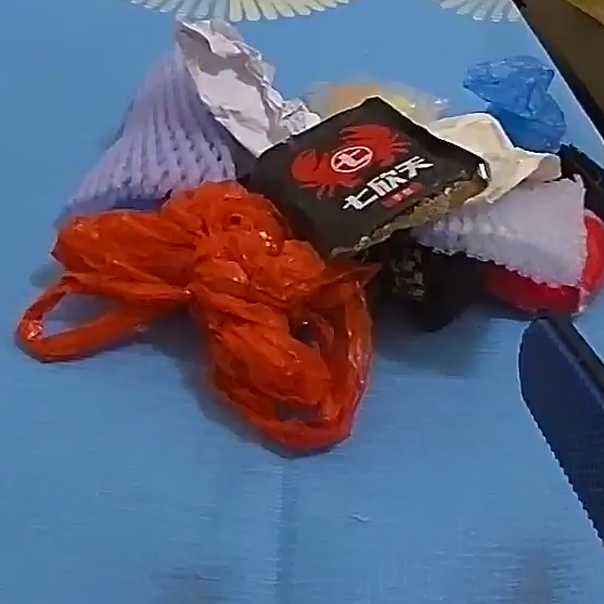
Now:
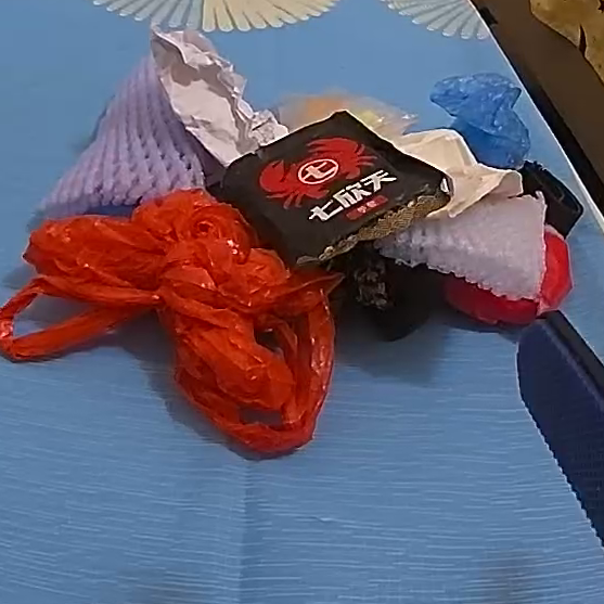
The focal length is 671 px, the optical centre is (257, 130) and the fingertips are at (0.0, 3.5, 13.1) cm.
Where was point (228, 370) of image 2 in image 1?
[262, 366]
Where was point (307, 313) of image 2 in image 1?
[343, 306]
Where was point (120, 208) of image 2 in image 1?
[149, 202]
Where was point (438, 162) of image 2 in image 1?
[474, 146]
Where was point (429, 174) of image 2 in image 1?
[465, 159]
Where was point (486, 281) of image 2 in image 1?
[525, 268]
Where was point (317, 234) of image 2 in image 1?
[351, 224]
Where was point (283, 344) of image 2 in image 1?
[319, 337]
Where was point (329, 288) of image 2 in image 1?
[364, 280]
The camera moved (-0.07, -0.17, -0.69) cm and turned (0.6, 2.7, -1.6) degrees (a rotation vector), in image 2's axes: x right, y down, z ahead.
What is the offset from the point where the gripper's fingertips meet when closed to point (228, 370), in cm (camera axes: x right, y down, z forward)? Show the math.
Same point in image 1: (262, 366)
Lens distortion: small
Corrected for the turn = (262, 366) rotated by (-0.6, -2.7, 1.6) degrees = (224, 374)
Parallax in x = 224 - 228 = -4 px, too small to triangulate
Depth by eye ≈ 21.7 cm
Right of the camera ≈ -1.0 cm
Down from the camera ≈ 8.1 cm
From the fingertips = (right, down, depth) - fingertips = (-1.0, 8.1, 21.7) - (0.0, 3.5, 13.1) = (-1.0, 4.6, 8.6) cm
Is that point where the fingertips would close? no
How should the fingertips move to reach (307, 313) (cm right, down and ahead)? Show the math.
Same point in image 1: (343, 306)
Lens distortion: small
Corrected for the turn = (343, 306) rotated by (-0.6, -2.7, 1.6) degrees = (306, 315)
Parallax in y = 315 - 313 = 2 px, too small to triangulate
Depth by eye ≈ 24.2 cm
Right of the camera ≈ 1.8 cm
Down from the camera ≈ 6.8 cm
From the fingertips = (right, down, depth) - fingertips = (1.8, 6.8, 24.2) - (0.0, 3.5, 13.1) = (1.8, 3.3, 11.1) cm
Is that point where the fingertips would close? no
